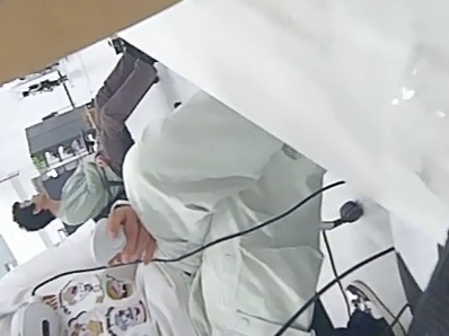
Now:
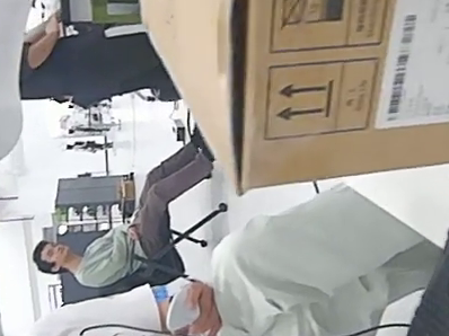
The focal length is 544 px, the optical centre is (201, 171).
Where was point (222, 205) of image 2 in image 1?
[174, 106]
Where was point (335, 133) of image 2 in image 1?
out of view
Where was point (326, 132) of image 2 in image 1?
out of view
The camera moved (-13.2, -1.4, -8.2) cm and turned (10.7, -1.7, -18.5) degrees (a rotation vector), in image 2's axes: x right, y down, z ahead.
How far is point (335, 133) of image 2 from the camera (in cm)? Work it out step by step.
Same point in image 1: out of view, so can't triangulate
Depth by eye ≈ 23.8 cm
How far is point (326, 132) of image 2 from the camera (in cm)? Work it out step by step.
Same point in image 1: out of view, so can't triangulate
Depth by eye ≈ 23.7 cm
